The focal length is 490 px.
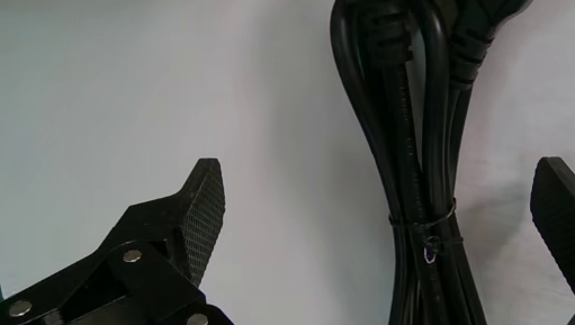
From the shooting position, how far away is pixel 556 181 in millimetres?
132

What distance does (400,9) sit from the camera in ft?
0.409

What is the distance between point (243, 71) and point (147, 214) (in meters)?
0.099

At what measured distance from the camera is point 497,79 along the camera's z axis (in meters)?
0.159

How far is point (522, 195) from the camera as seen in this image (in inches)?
6.55

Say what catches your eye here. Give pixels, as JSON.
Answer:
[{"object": "bundled power cable", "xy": [401, 115]}]

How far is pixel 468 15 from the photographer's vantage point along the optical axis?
0.134m

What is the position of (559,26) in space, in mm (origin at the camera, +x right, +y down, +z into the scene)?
(87, -44, 145)

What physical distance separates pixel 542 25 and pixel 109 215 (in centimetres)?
23.5

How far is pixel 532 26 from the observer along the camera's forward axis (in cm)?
15.0

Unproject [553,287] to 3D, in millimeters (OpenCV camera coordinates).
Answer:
(97, 46, 170)

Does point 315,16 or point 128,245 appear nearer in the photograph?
point 128,245

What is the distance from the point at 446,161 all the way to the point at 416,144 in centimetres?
1.1

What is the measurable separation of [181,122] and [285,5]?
0.256 feet

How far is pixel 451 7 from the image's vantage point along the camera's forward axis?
136 millimetres

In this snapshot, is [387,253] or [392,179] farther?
[387,253]

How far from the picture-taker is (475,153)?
170mm

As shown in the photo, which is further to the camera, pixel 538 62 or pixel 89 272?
pixel 538 62
